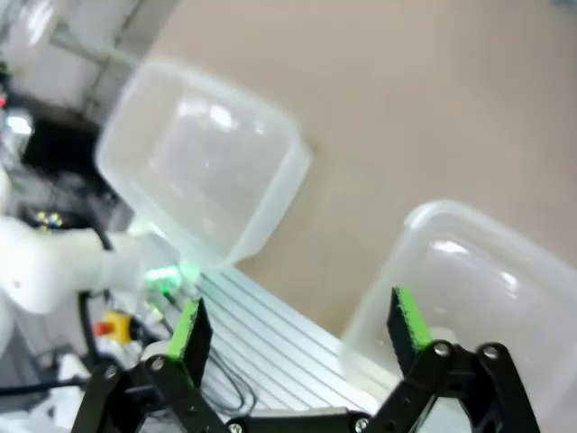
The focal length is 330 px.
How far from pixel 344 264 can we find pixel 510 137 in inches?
10.57

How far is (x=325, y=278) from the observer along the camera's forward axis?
415 mm

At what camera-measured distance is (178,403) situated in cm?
7.7

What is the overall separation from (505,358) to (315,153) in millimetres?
376

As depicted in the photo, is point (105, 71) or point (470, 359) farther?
point (105, 71)

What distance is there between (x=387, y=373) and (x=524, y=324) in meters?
0.183

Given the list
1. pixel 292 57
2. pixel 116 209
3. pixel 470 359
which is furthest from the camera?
pixel 116 209

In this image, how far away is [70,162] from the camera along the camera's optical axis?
1.393 metres

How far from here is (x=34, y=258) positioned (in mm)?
384

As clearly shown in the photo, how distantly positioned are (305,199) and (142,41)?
2.541 meters

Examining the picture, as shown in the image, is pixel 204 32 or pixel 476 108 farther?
pixel 204 32

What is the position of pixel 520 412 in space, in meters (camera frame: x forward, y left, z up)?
(0.061, -0.063, -0.051)

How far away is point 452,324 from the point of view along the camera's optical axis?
0.345m

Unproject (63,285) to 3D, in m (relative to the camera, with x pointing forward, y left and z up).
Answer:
(0.425, 0.356, -0.099)

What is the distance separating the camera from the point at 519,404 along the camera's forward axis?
0.064m

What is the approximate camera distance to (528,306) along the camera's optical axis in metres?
0.308

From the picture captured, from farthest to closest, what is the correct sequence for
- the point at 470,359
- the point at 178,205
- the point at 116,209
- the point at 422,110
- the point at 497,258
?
the point at 116,209, the point at 178,205, the point at 422,110, the point at 497,258, the point at 470,359

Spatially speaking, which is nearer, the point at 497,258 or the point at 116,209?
the point at 497,258

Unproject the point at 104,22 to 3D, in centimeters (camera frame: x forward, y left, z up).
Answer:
(200.7, 151.1, 164.2)

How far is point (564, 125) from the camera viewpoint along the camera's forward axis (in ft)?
0.974

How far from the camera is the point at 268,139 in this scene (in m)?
0.464

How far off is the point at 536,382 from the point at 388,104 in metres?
0.414

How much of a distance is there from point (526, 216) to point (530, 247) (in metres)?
0.038
